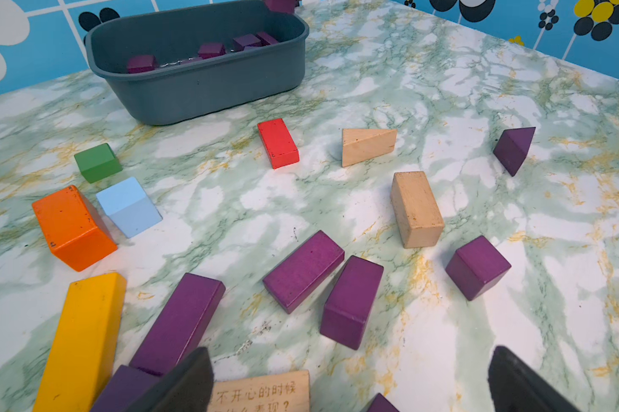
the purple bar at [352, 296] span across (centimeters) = 2.9
